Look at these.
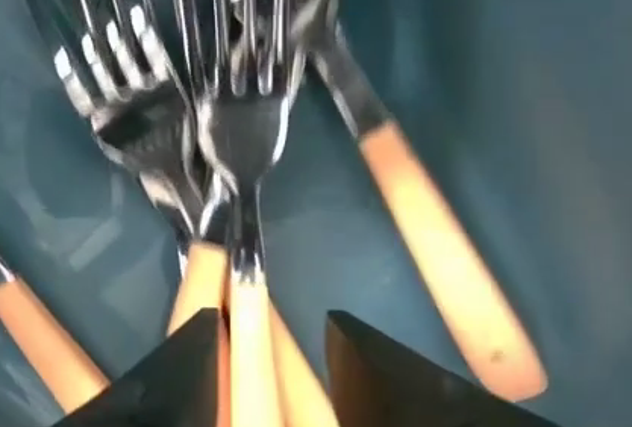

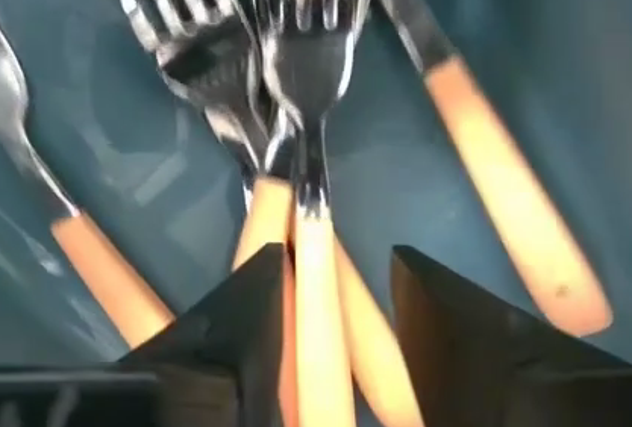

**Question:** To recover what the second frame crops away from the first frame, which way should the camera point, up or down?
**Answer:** Up

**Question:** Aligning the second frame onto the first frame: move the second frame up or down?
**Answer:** Down

